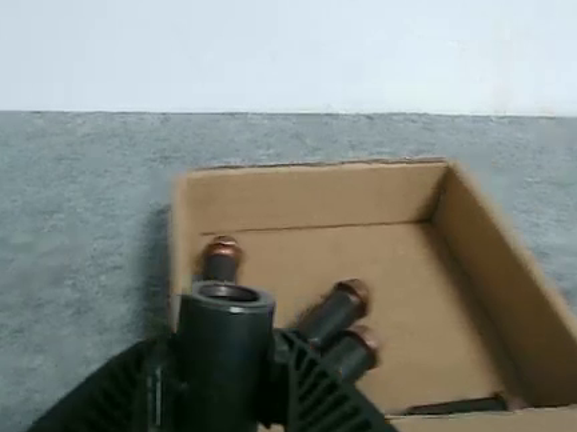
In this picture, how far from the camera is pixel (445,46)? The depth is 44 cm.
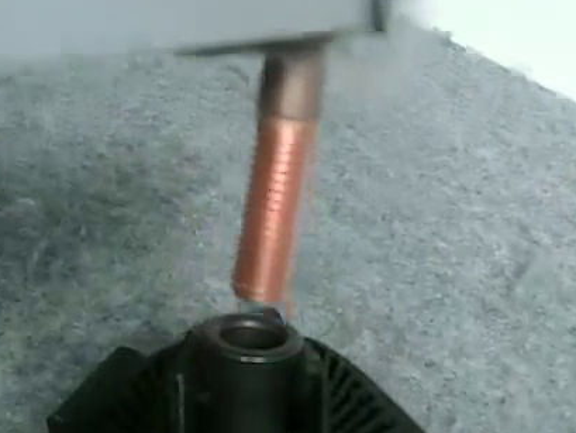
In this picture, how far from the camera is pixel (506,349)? The depth is 26 cm.
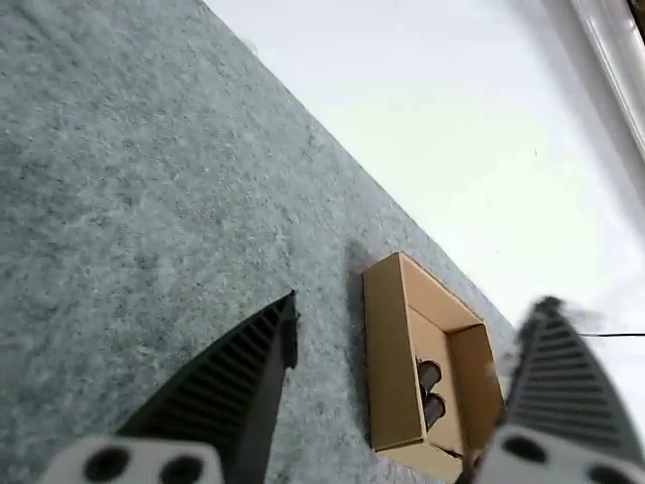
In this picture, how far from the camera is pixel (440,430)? The depth is 37 cm.
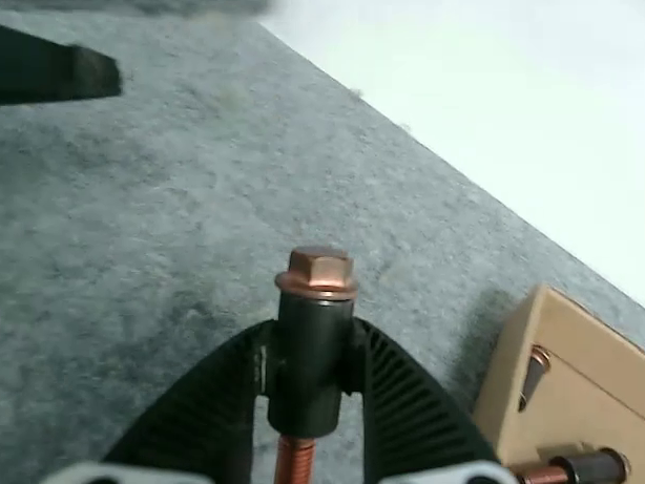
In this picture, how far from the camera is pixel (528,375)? The depth is 27 cm.
